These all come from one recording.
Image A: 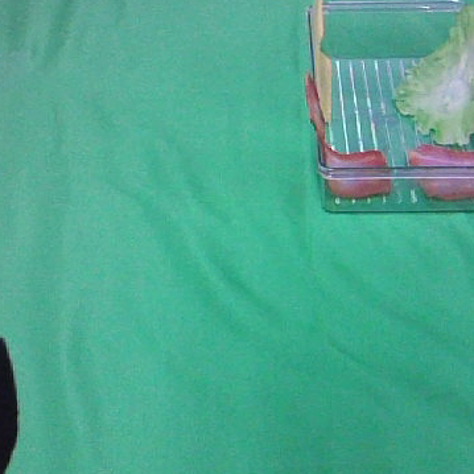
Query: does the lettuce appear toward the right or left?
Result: Right.
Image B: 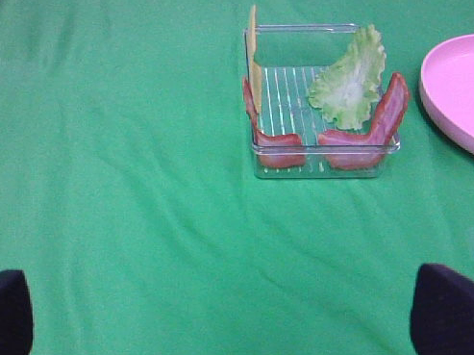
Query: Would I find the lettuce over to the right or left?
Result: Right.
